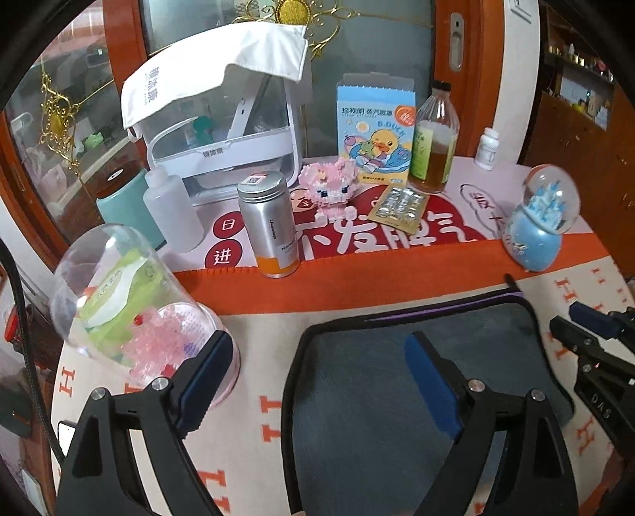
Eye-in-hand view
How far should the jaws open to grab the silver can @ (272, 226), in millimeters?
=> 49 mm or so.
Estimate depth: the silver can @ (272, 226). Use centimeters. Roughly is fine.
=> Somewhere near 23 cm.
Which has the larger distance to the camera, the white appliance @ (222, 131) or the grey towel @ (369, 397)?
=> The white appliance sits farther back.
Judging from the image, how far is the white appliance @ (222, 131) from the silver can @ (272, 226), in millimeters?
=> Close to 207 mm.
